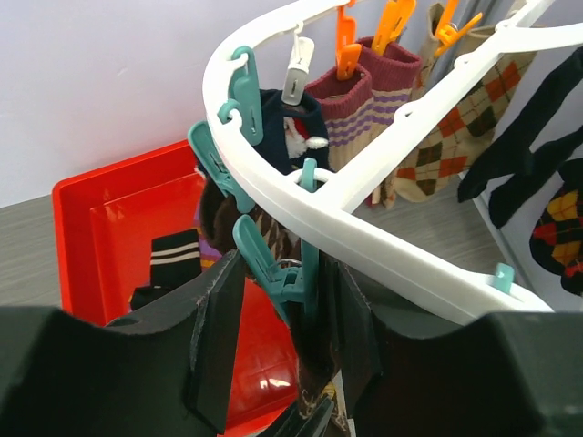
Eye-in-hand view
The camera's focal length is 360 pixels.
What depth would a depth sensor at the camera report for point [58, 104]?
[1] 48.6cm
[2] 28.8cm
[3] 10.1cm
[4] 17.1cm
[1] 48.6cm
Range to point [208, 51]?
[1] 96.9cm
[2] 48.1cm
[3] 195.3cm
[2] 48.1cm
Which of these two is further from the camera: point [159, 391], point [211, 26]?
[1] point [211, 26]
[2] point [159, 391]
[1] point [211, 26]
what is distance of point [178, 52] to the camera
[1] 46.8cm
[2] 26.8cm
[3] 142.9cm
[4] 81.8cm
[1] 46.8cm
